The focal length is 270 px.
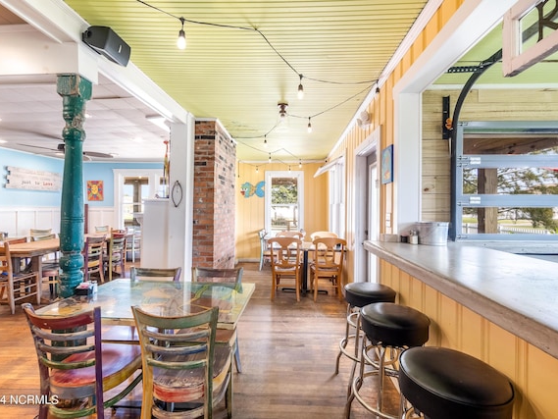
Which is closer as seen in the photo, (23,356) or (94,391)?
(94,391)

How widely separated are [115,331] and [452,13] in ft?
10.3

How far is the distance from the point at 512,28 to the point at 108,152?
6.51m

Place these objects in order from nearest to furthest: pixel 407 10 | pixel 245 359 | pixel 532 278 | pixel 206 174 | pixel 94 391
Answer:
pixel 532 278, pixel 94 391, pixel 407 10, pixel 245 359, pixel 206 174

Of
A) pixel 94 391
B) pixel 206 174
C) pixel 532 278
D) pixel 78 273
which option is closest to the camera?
pixel 532 278

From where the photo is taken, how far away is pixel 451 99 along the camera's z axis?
2155mm

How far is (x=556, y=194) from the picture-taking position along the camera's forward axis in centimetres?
207

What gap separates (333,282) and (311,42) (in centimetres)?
340

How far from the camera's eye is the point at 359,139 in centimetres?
335

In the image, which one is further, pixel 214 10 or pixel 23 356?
pixel 23 356

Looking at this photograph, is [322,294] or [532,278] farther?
[322,294]

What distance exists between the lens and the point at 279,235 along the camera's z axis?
531 centimetres

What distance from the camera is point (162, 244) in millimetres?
3479

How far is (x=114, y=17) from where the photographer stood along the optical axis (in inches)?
69.2

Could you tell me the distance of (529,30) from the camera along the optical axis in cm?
100

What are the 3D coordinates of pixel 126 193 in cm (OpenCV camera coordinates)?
(-380, -40, 673)

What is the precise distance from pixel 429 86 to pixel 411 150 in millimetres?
558

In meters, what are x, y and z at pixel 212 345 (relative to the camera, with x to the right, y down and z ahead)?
(-0.32, 0.66, 1.30)

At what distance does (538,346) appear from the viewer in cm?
55

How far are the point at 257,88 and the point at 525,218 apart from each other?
107 inches

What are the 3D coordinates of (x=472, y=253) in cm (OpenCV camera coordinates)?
(109, 25, 148)

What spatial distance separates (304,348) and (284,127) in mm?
2914

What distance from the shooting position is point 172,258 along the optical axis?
11.2ft
